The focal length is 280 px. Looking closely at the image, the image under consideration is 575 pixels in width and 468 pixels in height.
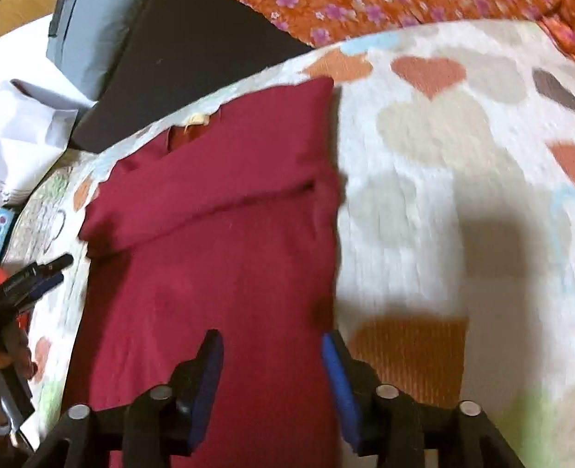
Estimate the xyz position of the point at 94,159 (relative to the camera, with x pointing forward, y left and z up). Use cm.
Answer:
(58.8, 48.1, 20.5)

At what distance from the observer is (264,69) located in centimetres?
42.7

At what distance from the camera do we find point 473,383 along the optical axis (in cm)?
13.4

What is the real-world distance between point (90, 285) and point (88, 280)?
0.013 meters

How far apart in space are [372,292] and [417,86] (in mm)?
229

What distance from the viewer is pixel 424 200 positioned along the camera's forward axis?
0.683 feet

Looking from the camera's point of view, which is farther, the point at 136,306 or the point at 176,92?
the point at 176,92

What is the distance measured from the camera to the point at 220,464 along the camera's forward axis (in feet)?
0.507

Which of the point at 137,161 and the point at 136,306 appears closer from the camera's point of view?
the point at 136,306

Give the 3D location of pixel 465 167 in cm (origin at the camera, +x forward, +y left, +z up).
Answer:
(20.4, -15.1, 6.0)

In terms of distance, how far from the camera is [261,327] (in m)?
0.202

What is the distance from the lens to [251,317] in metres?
0.209

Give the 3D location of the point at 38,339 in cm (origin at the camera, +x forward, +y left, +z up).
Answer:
(35.7, 46.8, -18.4)

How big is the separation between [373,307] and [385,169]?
11.9 cm

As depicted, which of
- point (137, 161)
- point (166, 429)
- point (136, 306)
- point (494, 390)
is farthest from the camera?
point (137, 161)

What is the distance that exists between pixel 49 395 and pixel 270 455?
402 millimetres

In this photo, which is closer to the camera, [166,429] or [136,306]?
[166,429]

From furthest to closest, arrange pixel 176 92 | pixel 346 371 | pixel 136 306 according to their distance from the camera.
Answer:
pixel 176 92 > pixel 136 306 > pixel 346 371

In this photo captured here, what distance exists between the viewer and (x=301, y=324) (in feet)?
0.626

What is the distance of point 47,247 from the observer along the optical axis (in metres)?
0.489

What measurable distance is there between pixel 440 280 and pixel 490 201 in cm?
8.2

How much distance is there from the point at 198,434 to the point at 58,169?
84.9cm

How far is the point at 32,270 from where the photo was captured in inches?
8.29
